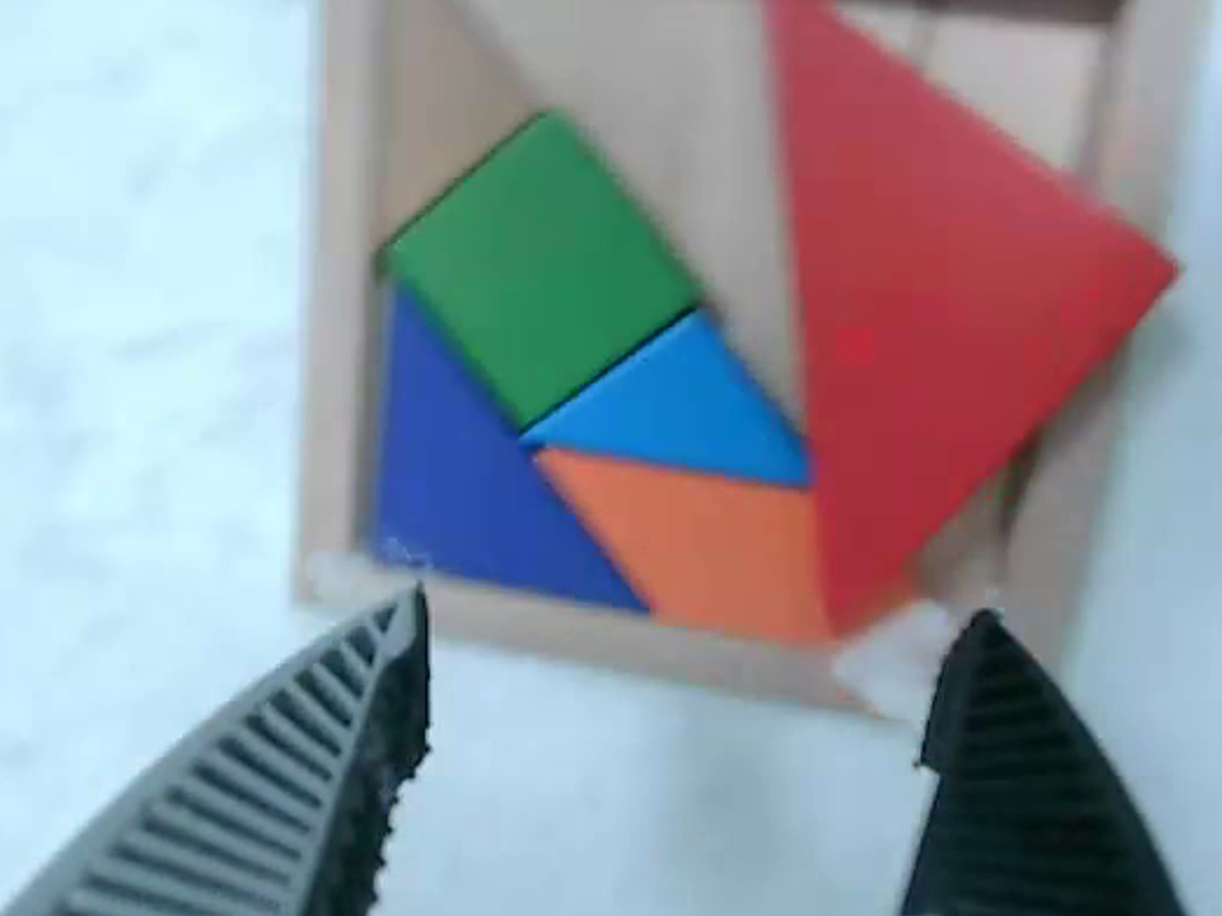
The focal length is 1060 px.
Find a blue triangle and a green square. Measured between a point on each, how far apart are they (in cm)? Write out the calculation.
Blue triangle: at (678, 405), depth ~ 17.7 cm
Green square: at (538, 265), depth ~ 17.4 cm
Offset in the image plane ~ 3.3 cm
Depth offset = 17.7 - 17.4 = 0.3 cm
Distance = sqrt(offset in the image plane**2 + depth offset**2) = sqrt(3.3**2 + 0.3**2) = 3.3 cm
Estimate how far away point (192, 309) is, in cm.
19.0
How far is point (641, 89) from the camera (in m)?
0.17
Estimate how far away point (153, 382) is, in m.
0.20
